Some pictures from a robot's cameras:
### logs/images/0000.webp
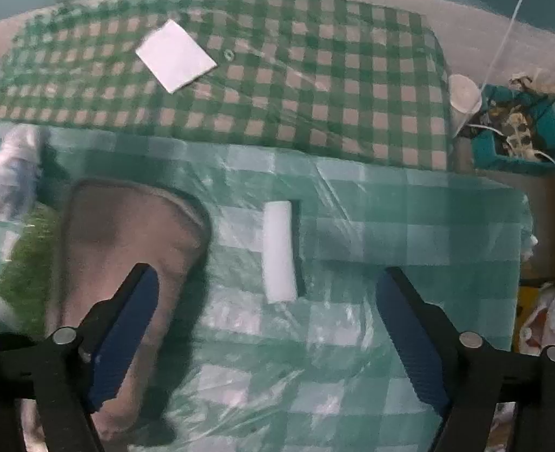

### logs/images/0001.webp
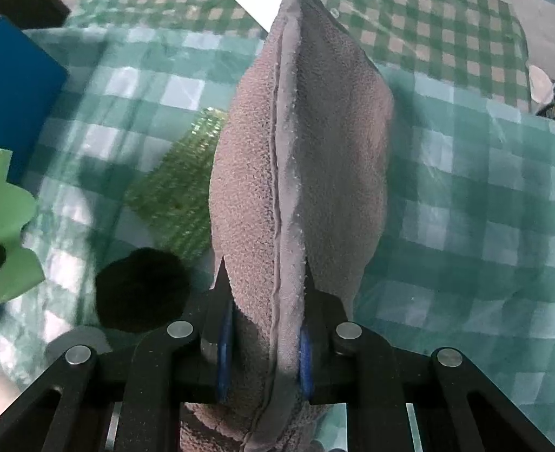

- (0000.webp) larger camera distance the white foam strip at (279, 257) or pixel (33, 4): pixel (33, 4)
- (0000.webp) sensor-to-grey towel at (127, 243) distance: 20.7 cm
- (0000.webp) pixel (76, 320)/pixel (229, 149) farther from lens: pixel (229, 149)
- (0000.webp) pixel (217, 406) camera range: 21.8 cm
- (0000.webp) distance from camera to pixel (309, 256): 23.6 cm
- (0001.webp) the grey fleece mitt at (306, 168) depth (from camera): 10.9 cm
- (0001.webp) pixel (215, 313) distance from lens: 8.9 cm
